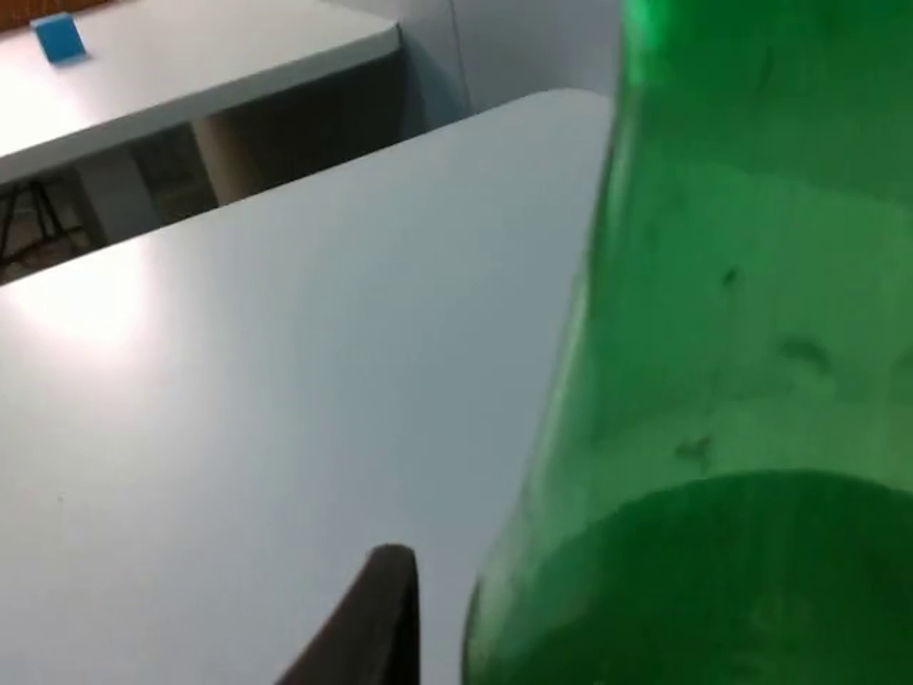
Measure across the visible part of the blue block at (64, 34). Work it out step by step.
True span ≈ 5.1 cm
Opposite edges: (42, 44), (77, 30)
Span in the image = √((77 - 42)² + (44 - 30)²) = 38 px
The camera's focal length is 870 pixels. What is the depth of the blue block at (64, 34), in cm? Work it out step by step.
Distance = focal length × true span / span in the image = 870 × 5.1 / 38 = 116.8 cm
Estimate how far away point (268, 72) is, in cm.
92.2
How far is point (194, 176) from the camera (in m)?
2.671
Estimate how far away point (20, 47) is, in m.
1.293
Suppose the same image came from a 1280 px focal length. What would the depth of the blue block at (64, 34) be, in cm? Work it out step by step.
Distance = focal length × true span / span in the image = 1280 × 5.1 / 38 = 171.8 cm
